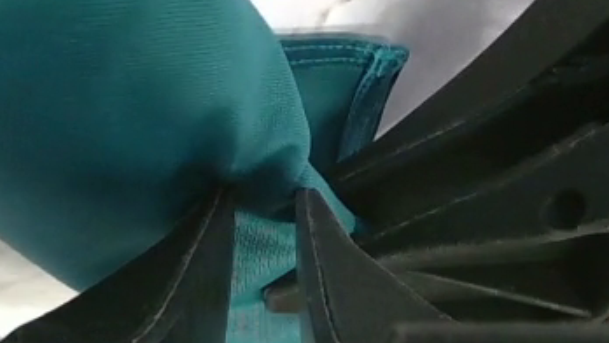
[request] What direction, left or right, puts the gripper in line with the cloth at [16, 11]?
[reply] left
[request] At what distance from the camera does the cloth appear?
[reply] 3.8 in
